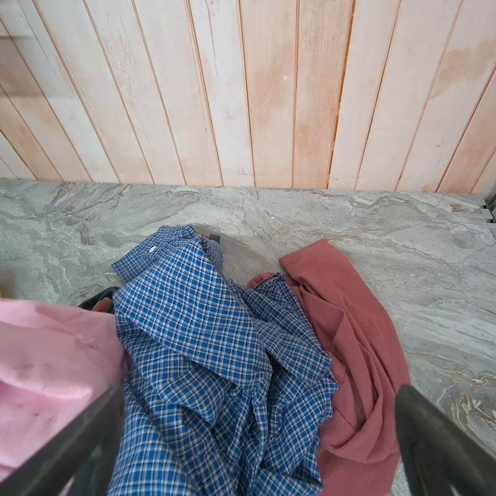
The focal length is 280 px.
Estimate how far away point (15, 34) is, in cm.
40.8
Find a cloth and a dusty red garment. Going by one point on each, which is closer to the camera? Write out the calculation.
Cloth: pixel (229, 385), depth ≈ 21.6 cm
Dusty red garment: pixel (347, 315), depth ≈ 30.6 cm
Depths: 21.6 < 30.6
Closer: cloth
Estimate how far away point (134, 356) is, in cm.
21.2
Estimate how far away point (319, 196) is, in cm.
47.7
